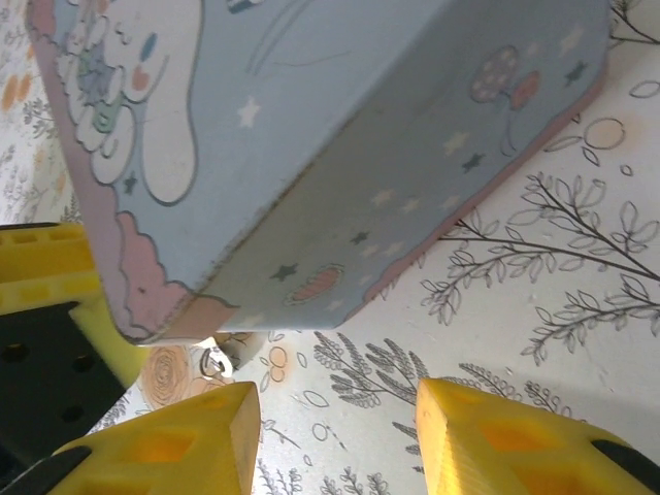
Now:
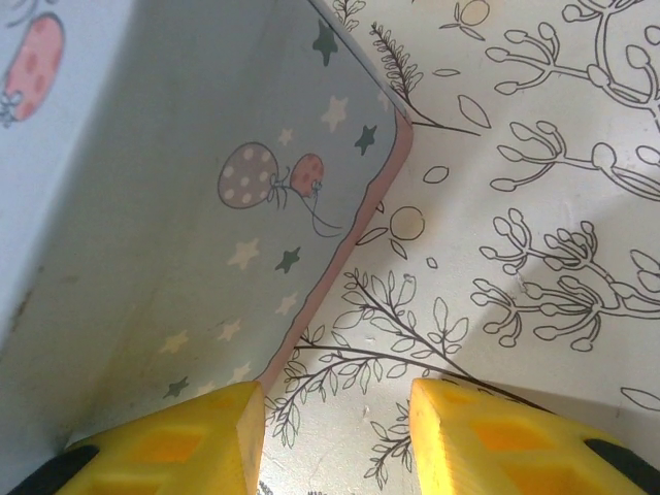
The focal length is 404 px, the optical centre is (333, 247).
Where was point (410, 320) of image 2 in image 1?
[594, 220]
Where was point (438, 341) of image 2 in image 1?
[622, 241]
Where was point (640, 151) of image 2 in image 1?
out of view
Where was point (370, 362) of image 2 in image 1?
[544, 255]
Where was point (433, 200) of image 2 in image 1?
[638, 113]
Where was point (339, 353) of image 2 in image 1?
[511, 246]
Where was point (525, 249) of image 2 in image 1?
out of view
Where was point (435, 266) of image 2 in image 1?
[630, 173]
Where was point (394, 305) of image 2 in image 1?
[577, 207]
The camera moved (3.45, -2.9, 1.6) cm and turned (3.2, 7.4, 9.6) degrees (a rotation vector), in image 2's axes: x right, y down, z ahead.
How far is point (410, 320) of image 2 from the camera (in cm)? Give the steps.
In image 1: (594, 220)
Lens distortion: small
With the camera's turn undone = (594, 220) rotated by (-3.2, -7.4, -9.6) degrees = (519, 208)
Parallax in y = 208 - 320 = -112 px
Pixels from centre = 208 - 247 = -39 px
Depth = (focal length * move down - pixels from centre * move ahead) / parallax = (404 * (-2.9) - (-39) * 1.6) / (-112) = (-1171.6 - (-62.4)) / (-112) = -1109.2 / (-112) = 9.9 cm
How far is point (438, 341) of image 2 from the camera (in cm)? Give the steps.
In image 1: (622, 241)
Lens distortion: small
With the camera's turn undone = (622, 241) rotated by (-3.2, -7.4, -9.6) degrees = (546, 223)
Parallax in y = 223 - 341 = -118 px
Pixels from centre = 223 - 247 = -24 px
Depth = (focal length * move down - pixels from centre * move ahead) / parallax = (404 * (-2.9) - (-24) * 1.6) / (-118) = (-1171.6 - (-38.4)) / (-118) = -1133.2 / (-118) = 9.6 cm
